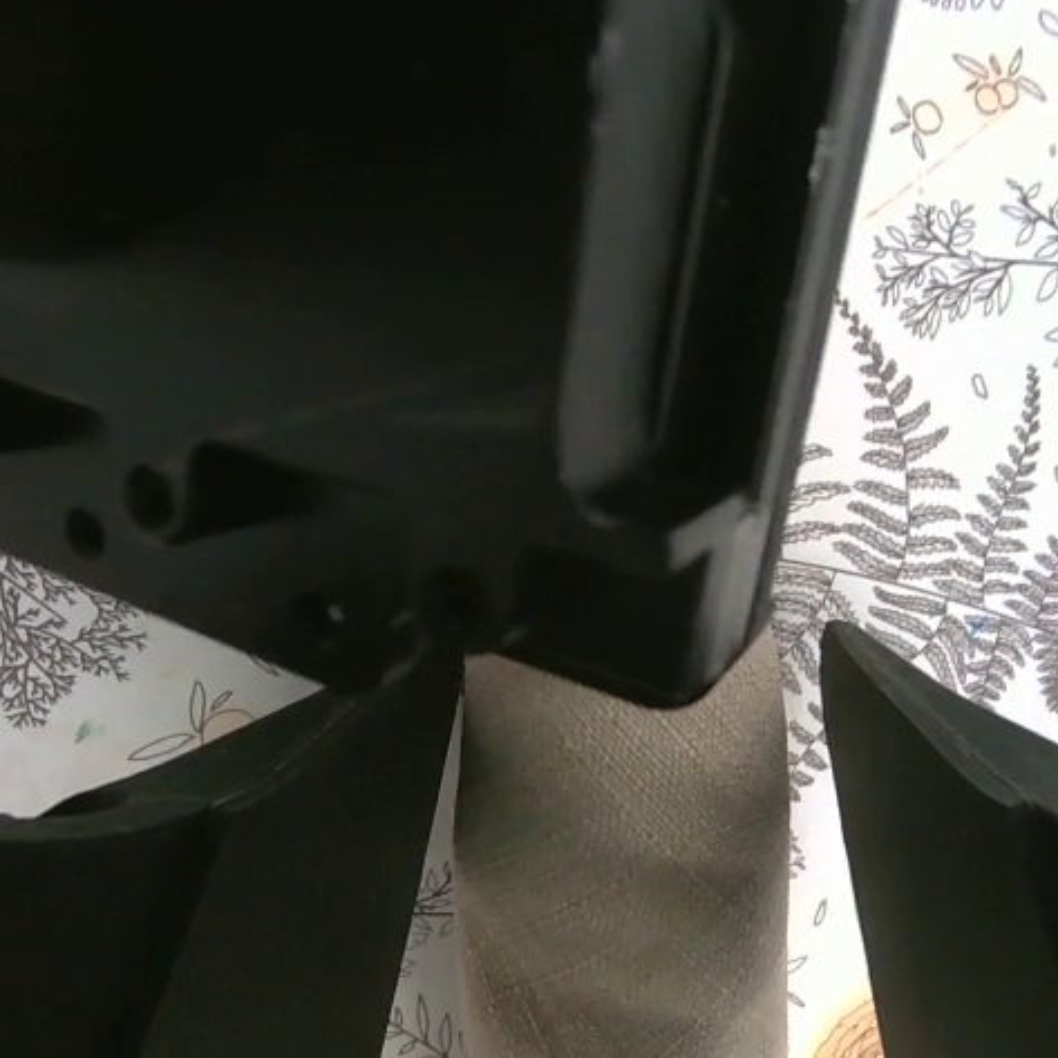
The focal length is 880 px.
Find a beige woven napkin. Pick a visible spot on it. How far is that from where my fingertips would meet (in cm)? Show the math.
Where the fingertips would meet: pixel (636, 644), depth ≈ 14.9 cm
Beige woven napkin: pixel (622, 828), depth ≈ 13.2 cm
Ahead = object depth - fingertip depth = 13.2 - 14.9 = -1.7 cm
Right of the fingertips ≈ -0.2 cm
Down from the fingertips ≈ 2.6 cm
Distance = √(ahead² + right² + down²) = √((-1.7)² + (-0.2)² + 2.6²) = 3.1 cm
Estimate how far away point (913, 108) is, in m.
0.157
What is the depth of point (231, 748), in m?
0.092
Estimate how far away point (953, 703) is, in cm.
10.6
